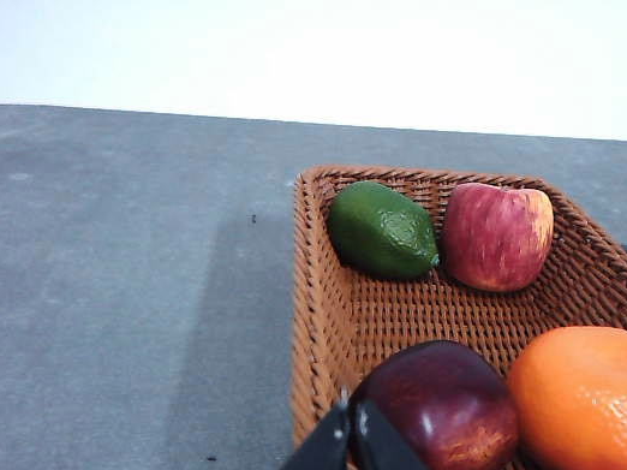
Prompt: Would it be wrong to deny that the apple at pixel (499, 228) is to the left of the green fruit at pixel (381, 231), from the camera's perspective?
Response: No

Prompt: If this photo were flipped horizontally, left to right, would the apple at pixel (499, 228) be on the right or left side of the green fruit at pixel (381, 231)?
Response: Left

